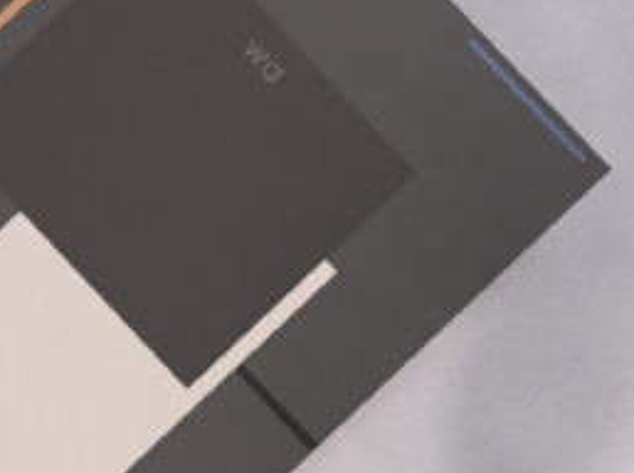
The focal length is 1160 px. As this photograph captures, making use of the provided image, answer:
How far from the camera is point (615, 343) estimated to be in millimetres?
162

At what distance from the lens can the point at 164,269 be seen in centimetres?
15.0

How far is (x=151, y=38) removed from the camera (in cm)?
15.0

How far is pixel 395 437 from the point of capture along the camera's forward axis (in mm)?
166

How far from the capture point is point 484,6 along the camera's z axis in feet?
0.534

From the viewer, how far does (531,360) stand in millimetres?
164

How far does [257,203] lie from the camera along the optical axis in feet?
0.488

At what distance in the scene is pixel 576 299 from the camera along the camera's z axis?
163 millimetres
